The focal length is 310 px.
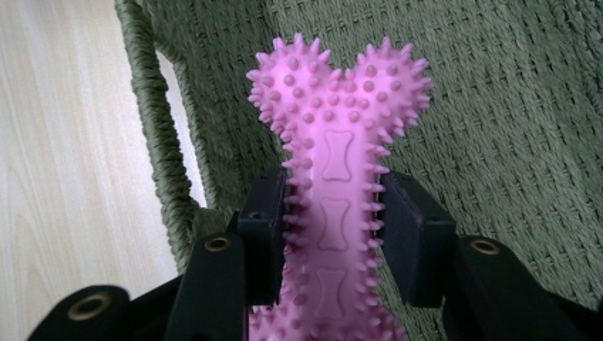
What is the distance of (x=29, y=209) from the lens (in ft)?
0.793

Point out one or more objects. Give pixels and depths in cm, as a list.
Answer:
- toy (334, 185): 8.0 cm

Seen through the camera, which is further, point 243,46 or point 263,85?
point 243,46

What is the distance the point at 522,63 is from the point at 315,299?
23.2 cm

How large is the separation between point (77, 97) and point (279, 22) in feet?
0.567

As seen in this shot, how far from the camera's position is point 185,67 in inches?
6.43

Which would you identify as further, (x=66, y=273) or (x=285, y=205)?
(x=66, y=273)

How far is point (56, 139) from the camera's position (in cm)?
24.5

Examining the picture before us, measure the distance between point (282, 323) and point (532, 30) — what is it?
25.8 cm

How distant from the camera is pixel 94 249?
234 millimetres

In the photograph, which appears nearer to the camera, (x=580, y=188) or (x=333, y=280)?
(x=333, y=280)

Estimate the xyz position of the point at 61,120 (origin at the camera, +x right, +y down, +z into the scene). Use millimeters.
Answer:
(-192, -41, 246)

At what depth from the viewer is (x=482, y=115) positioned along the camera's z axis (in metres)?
0.214

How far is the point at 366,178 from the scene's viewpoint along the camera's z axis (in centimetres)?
8.1

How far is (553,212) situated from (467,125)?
80mm

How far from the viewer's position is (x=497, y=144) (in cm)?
21.2

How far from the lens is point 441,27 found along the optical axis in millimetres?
223

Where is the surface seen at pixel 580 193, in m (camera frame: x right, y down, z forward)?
(0.187, 0.015, 0.204)
